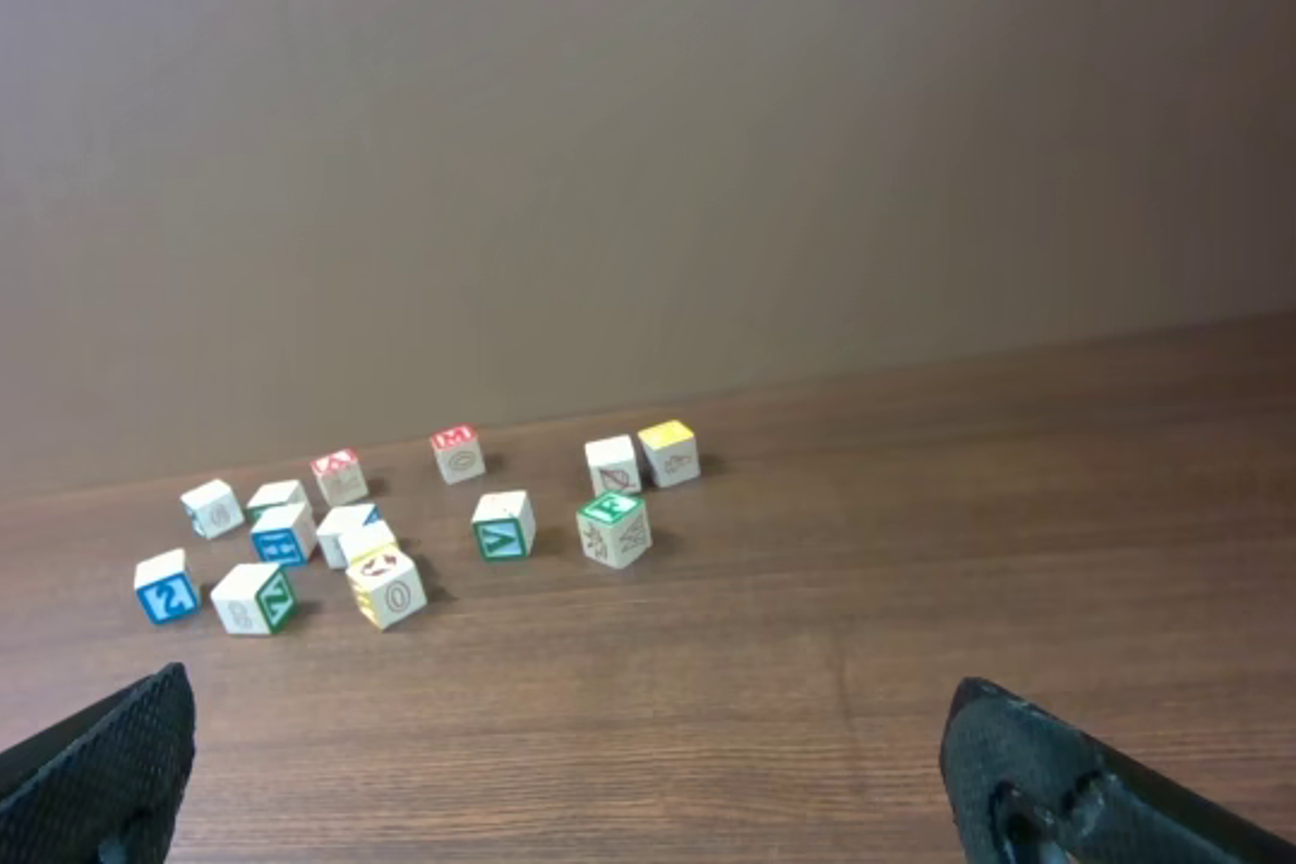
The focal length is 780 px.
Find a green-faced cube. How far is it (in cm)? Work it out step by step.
Position in the image: (610, 519)
Edge pixels: (605, 493), (623, 567)
Span in the image = sqrt((623 - 605)^2 + (567 - 493)^2) = 76 px
Physical span: about 4.3 cm
Distance from the camera = focal length * physical span / span in the image = 780 * 4.3 / 76 = 44.1 cm
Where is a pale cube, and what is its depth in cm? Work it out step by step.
Position in the image: (253, 596)
Edge pixels: (239, 565), (270, 635)
Span in the image = sqrt((270 - 239)^2 + (635 - 565)^2) = 77 px
Physical span: about 4.5 cm
Distance from the camera = focal length * physical span / span in the image = 780 * 4.5 / 77 = 45.6 cm
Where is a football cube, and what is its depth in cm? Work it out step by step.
Position in the image: (162, 586)
Edge pixels: (154, 557), (178, 617)
Span in the image = sqrt((178 - 154)^2 + (617 - 557)^2) = 65 px
Physical span: about 4.1 cm
Distance from the camera = focal length * physical span / span in the image = 780 * 4.1 / 65 = 49.2 cm
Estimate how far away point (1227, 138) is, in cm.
50.8
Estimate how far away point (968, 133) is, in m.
0.522
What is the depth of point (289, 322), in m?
0.627
